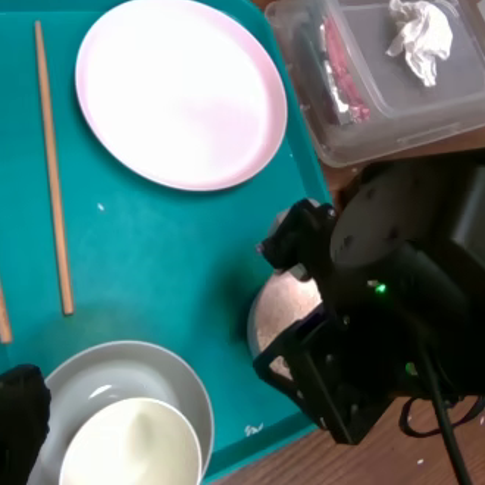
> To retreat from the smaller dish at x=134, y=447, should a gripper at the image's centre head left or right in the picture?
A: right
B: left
A: right
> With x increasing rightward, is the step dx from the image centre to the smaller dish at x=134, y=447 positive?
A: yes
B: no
B: no
